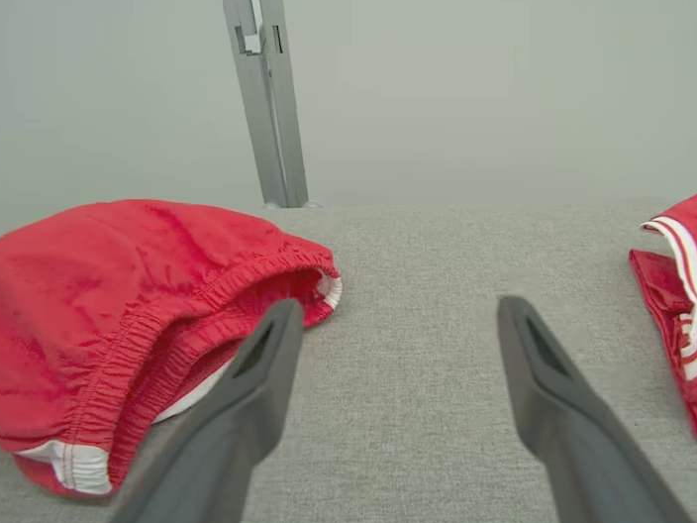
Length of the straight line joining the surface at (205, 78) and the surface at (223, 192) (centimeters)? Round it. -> 18 centimeters
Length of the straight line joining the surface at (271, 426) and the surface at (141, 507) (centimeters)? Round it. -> 3 centimeters
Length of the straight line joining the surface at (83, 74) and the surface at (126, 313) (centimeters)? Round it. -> 63 centimeters
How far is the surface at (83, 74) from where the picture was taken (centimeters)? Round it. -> 73 centimeters
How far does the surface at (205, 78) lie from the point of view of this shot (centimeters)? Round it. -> 72 centimeters
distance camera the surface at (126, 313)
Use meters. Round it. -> 0.25 meters
